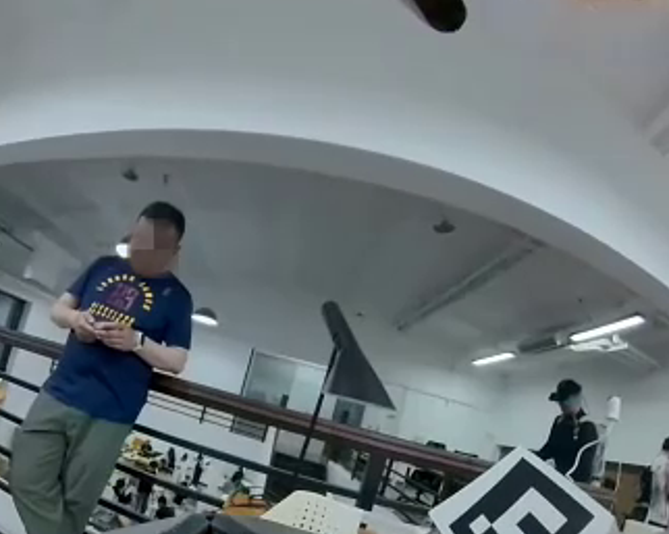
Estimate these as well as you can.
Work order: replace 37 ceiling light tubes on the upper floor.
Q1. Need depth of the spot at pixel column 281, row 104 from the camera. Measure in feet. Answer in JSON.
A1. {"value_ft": 5.1}

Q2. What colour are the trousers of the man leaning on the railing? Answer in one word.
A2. Green

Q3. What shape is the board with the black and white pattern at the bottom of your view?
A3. It is a square, seen tilted.

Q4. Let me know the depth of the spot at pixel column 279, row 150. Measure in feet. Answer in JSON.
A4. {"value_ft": 5.0}

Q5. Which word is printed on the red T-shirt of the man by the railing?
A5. His T-shirt is navy blue, not red.

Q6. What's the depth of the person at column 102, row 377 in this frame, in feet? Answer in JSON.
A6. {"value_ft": 2.4}

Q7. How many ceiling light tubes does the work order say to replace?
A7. 37 light tubes

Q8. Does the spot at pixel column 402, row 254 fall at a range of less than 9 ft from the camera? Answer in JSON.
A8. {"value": false}

